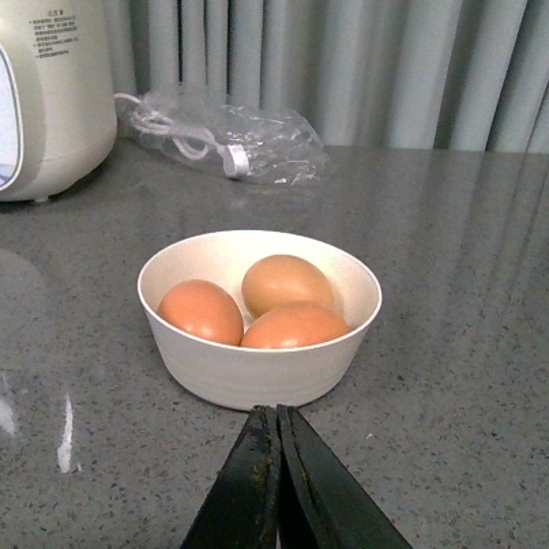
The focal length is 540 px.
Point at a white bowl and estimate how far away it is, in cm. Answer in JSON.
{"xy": [236, 378], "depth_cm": 23.1}
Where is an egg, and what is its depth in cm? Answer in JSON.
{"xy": [199, 307], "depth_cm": 25.7}
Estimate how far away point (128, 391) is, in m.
0.265
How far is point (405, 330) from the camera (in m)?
0.316
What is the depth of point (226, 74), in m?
0.640
